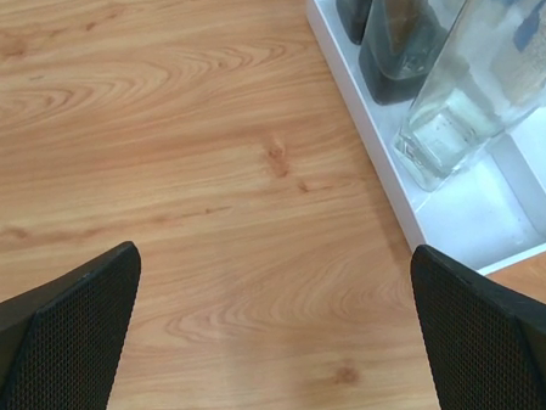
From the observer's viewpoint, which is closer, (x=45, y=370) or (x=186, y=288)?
(x=45, y=370)

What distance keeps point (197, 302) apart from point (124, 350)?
0.204 feet

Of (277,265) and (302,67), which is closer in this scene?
(277,265)

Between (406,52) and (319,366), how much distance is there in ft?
0.739

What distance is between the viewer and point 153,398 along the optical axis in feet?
1.106

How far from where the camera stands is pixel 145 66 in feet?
1.329

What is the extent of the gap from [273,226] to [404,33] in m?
0.165

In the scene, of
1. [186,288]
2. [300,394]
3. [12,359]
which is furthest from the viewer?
[186,288]

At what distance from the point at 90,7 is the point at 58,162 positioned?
0.148 metres

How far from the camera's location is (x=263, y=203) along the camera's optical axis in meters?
0.370

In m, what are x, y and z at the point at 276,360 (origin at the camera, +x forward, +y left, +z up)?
(0.340, -0.003, -0.111)

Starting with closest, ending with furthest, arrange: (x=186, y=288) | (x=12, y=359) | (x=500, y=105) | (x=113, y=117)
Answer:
(x=12, y=359) < (x=500, y=105) < (x=186, y=288) < (x=113, y=117)

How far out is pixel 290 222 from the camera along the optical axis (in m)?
0.365

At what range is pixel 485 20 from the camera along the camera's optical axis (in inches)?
7.80

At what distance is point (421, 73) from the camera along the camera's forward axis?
341 millimetres

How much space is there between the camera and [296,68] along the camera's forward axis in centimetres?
39.8

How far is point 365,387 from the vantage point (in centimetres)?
33.3

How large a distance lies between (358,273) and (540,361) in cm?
27.8

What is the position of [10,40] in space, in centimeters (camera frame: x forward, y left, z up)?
(41.8, 23.4, 14.6)

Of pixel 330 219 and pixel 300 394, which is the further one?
pixel 330 219

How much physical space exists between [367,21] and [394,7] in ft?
0.179

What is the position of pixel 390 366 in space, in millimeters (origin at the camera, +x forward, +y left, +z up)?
(336, -83, -114)

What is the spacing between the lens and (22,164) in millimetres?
387
